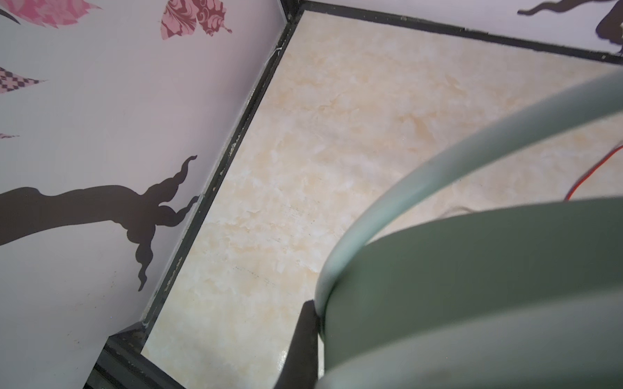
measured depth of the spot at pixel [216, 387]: 380mm.
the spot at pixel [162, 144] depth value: 399mm.
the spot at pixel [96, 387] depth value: 420mm.
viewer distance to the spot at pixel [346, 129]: 425mm.
